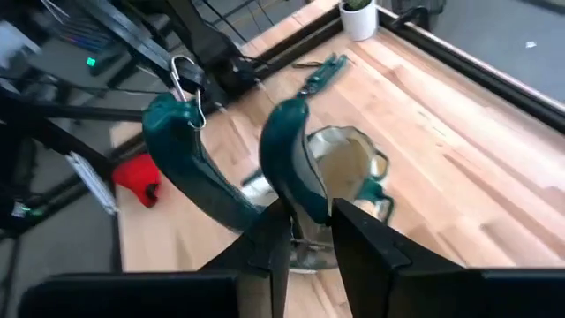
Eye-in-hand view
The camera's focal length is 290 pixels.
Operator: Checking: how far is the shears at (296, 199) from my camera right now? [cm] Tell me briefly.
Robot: The z-distance from the camera to the shears at (296, 199) is 9.3 cm.
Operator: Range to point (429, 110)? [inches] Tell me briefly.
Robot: Point (429, 110) lies at roughly 19.7 in from the camera.
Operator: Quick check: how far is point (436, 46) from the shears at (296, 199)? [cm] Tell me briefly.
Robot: The estimated distance from the shears at (296, 199) to point (436, 46) is 59.4 cm.
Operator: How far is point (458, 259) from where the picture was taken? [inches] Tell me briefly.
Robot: Point (458, 259) sits 14.6 in from the camera.
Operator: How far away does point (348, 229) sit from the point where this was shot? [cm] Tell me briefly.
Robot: Point (348, 229) is at a depth of 8.5 cm.
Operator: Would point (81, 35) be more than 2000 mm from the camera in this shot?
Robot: nope
